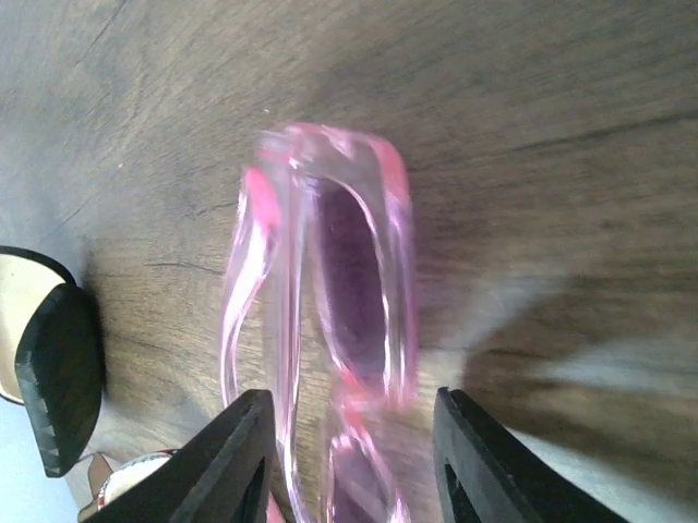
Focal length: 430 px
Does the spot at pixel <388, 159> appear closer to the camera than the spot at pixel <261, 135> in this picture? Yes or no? yes
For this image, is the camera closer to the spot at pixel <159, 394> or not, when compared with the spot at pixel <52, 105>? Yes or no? no
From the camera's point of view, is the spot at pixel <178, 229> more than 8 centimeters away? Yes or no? yes
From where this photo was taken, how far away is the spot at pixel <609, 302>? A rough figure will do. 7 centimeters
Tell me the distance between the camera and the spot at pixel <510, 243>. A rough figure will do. 8 centimeters
